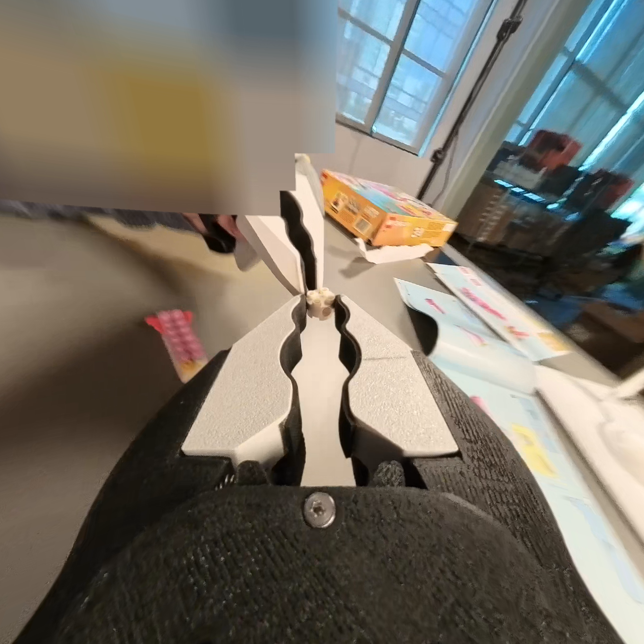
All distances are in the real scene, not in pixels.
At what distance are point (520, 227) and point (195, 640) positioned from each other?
4654 millimetres

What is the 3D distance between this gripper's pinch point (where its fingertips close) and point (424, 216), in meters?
0.470

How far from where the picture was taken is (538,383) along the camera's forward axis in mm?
320

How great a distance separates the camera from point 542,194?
11.010 ft

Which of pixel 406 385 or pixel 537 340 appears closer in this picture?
pixel 406 385

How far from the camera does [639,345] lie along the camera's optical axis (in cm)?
200.9

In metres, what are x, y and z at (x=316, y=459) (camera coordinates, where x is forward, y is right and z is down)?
(0.170, -0.003, 0.086)

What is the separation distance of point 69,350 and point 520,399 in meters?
0.390

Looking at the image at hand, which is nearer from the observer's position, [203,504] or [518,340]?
[203,504]

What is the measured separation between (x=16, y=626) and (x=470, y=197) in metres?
4.217

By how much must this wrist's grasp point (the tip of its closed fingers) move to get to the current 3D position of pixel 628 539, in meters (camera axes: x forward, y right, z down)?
(0.050, 0.231, 0.177)

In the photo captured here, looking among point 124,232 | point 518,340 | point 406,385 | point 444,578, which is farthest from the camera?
point 518,340

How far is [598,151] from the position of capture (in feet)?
12.993

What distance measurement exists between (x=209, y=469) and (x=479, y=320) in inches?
17.08

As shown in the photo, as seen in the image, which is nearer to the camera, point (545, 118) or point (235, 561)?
point (235, 561)

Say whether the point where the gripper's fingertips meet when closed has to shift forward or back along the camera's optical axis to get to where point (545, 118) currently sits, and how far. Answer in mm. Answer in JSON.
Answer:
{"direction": "forward", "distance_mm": 3270}

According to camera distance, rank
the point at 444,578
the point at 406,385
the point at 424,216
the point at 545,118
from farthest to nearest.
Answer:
the point at 545,118 → the point at 424,216 → the point at 406,385 → the point at 444,578

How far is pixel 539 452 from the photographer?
0.783ft

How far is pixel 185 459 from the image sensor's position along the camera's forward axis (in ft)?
0.206

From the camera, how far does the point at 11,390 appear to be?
0.143 meters

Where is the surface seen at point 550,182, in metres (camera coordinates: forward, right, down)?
(3.316, 2.810, -1.707)

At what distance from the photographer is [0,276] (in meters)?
0.192

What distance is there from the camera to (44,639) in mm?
40

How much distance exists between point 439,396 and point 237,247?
6.77 inches

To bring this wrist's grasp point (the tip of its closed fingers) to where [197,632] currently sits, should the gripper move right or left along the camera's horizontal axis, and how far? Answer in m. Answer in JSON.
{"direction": "left", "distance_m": 0.017}

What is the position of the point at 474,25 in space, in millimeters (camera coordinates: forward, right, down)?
(2580, 1453, -2830)

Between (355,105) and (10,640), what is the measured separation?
11.511 feet
